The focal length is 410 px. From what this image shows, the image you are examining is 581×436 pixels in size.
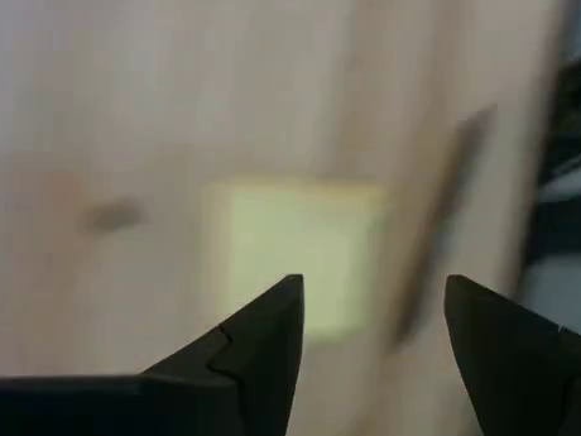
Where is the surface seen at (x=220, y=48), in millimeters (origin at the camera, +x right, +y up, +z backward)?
(-31, 76, -189)

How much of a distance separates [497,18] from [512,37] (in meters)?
0.015

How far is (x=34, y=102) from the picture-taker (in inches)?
6.90

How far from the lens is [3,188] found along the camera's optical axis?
177 mm

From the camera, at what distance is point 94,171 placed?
0.184m

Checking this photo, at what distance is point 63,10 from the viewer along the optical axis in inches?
6.81

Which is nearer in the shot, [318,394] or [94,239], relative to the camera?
[94,239]

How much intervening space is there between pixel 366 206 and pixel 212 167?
0.082 meters

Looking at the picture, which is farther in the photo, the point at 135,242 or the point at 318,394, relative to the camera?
the point at 318,394

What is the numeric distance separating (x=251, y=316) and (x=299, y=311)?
0.018 meters

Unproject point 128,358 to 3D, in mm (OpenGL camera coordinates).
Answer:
(-75, -65, -199)

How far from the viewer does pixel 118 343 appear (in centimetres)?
19.7

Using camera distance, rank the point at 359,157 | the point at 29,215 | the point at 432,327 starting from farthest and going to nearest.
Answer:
the point at 432,327
the point at 359,157
the point at 29,215

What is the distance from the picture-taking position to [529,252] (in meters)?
0.256

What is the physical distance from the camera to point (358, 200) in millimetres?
217

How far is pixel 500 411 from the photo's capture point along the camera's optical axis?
7.3 centimetres

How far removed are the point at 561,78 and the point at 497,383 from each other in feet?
0.810

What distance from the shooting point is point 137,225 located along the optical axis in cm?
19.2

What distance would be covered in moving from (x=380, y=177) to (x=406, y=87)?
0.165 feet

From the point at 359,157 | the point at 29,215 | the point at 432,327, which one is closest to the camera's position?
the point at 29,215

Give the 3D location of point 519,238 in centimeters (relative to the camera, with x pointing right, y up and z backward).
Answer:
(15.0, -1.3, -25.2)

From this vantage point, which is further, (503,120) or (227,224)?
(503,120)

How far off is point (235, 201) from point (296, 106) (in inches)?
2.16
